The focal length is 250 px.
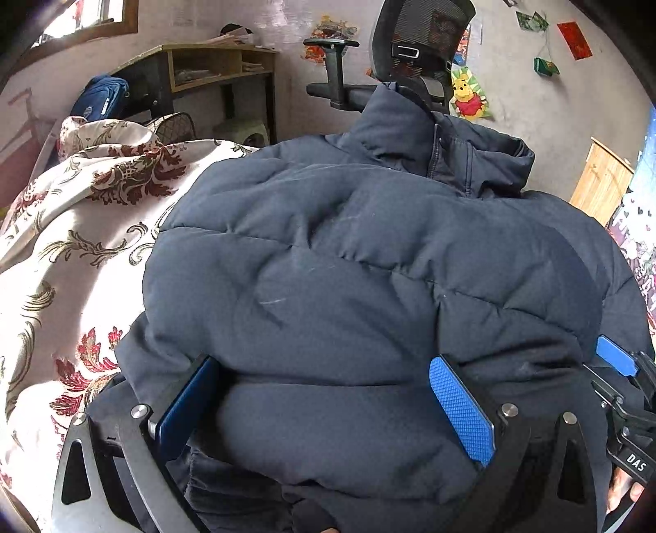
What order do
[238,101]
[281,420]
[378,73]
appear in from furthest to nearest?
1. [238,101]
2. [378,73]
3. [281,420]

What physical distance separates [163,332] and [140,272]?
0.420 ft

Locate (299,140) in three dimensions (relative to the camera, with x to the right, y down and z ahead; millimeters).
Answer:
(-27, -154, 237)

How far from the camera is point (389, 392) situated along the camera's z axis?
0.090 meters

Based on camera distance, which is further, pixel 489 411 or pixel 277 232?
pixel 277 232

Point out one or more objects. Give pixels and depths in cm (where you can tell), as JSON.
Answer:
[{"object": "bed cover", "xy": [61, 246]}, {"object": "puffy blue jacket", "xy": [369, 267], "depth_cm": 10.7}]

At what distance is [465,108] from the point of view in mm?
1146

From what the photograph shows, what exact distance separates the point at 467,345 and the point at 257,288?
0.095 metres

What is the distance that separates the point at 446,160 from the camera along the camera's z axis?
232 mm

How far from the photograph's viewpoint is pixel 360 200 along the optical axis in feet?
0.394

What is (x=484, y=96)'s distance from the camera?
1.036 metres

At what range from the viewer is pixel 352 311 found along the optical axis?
97mm

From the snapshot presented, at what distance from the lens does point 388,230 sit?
0.353ft

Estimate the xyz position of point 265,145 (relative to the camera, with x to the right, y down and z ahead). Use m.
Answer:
(-0.319, -0.750, 1.183)

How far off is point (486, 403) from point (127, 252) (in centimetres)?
29.3

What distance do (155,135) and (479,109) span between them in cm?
177.3

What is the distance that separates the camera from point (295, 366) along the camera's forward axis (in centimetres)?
9.4

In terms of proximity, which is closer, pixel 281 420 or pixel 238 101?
pixel 281 420
